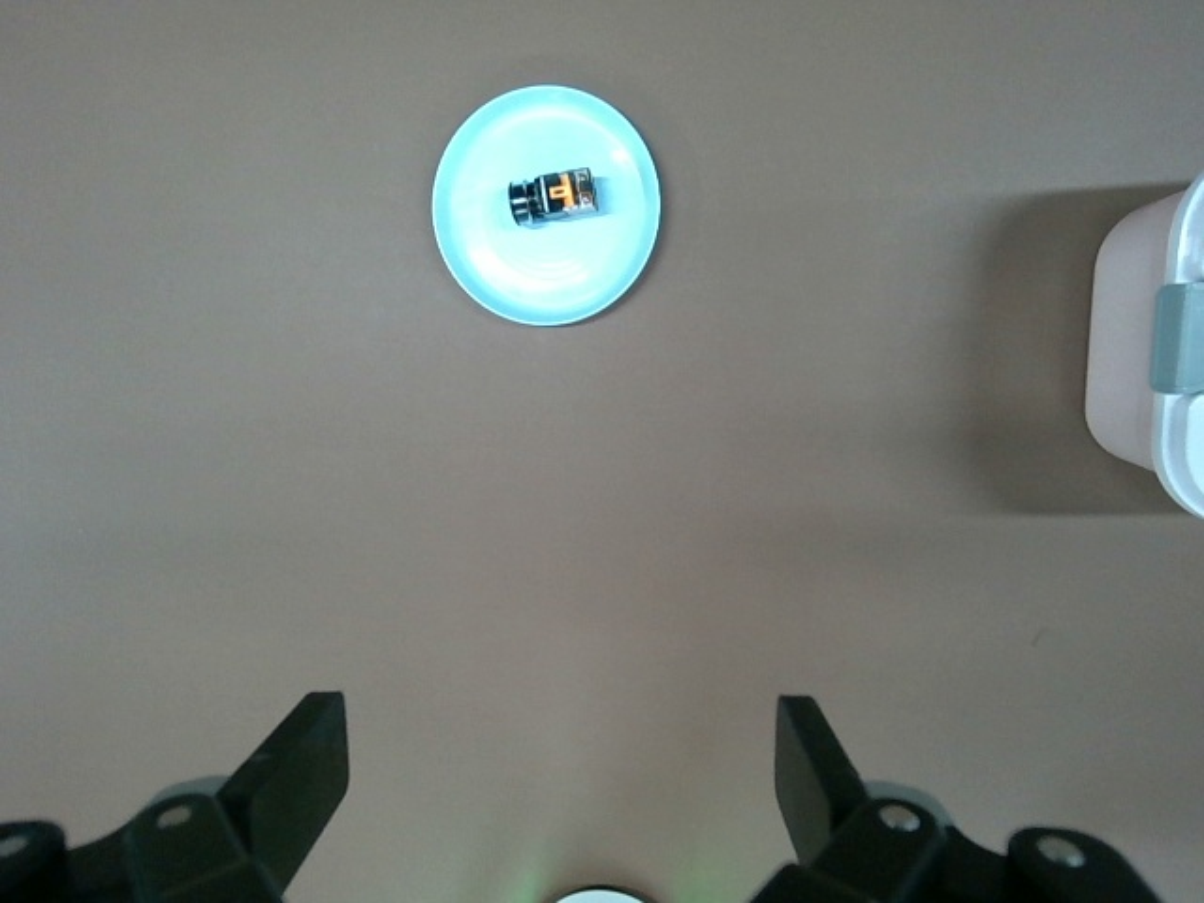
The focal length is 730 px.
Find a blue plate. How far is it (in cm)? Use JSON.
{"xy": [554, 273], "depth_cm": 60.4}
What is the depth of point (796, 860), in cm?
67.2
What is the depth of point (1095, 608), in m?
0.61
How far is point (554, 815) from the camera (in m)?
0.69
